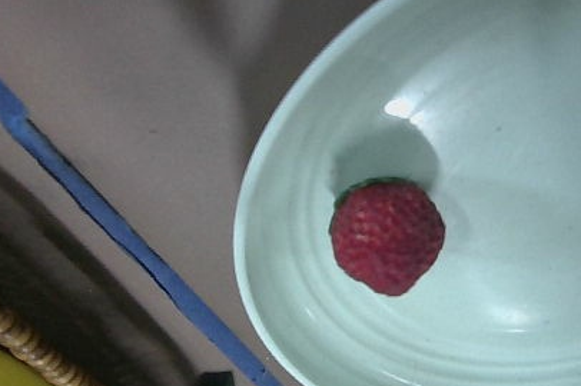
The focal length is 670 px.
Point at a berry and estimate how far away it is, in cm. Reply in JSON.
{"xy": [388, 225], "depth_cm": 17.9}
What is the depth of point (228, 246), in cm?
22.2
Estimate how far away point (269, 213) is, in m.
0.189
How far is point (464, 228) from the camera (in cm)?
21.2
